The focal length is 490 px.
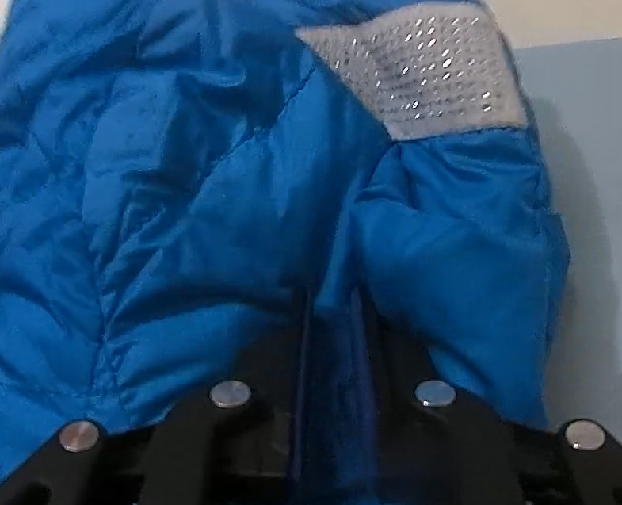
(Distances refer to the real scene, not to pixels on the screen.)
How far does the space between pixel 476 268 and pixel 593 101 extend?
12.2 centimetres

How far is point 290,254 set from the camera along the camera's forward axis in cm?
12.7

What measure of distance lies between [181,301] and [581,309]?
13.3cm

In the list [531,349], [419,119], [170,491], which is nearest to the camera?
[170,491]

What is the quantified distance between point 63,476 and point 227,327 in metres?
0.063

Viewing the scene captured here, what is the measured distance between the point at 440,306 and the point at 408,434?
36 mm

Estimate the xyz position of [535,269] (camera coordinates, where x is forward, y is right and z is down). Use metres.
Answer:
(0.107, 0.053, 0.005)

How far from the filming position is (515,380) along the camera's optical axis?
102 mm

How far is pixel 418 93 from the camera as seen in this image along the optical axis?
0.132m

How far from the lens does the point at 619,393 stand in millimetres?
143

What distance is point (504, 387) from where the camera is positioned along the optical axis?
102 mm

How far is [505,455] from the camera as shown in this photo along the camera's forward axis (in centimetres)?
6.8

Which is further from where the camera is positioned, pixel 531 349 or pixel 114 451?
pixel 531 349

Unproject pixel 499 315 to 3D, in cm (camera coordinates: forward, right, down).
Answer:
(10.5, 4.3, 1.5)

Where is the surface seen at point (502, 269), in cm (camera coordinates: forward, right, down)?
(10.7, 4.4, 0.5)

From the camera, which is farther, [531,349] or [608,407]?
[608,407]

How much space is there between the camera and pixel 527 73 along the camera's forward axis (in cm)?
18.4

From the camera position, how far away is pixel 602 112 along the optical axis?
170 mm

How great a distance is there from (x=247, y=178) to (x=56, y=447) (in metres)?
0.084

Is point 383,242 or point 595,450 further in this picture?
point 383,242

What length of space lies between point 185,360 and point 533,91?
0.548 feet

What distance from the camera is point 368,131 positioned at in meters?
0.132

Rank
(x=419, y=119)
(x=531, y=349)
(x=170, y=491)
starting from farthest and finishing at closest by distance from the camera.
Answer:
(x=419, y=119)
(x=531, y=349)
(x=170, y=491)
